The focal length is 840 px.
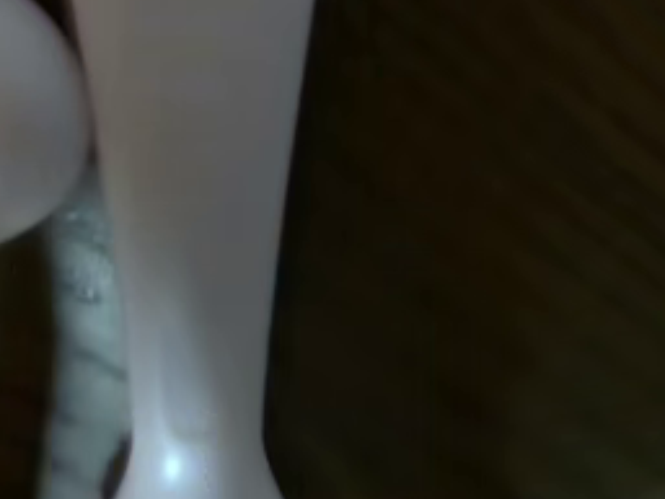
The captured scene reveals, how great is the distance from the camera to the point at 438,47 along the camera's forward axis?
6.6 centimetres

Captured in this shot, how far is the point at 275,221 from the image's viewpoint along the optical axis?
71 millimetres

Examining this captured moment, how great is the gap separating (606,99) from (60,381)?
0.177 ft

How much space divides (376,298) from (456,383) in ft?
0.04

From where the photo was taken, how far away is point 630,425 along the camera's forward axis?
89 millimetres

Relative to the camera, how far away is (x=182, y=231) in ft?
0.23

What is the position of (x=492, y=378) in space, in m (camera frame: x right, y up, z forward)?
(0.015, -0.013, 0.083)

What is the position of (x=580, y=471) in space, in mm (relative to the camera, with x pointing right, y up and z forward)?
(26, -24, 92)

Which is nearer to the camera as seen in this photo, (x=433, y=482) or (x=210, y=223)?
(x=210, y=223)

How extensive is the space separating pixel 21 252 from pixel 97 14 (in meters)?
0.02

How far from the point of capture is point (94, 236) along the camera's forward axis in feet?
0.23

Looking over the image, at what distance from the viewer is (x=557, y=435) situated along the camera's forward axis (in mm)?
88

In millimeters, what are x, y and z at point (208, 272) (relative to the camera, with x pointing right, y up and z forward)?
(-11, -2, 71)

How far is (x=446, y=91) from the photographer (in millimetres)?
68

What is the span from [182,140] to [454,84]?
2.2cm

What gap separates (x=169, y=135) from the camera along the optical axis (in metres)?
0.07

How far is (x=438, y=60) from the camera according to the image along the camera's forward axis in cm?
6.6

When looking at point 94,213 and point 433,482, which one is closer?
point 94,213
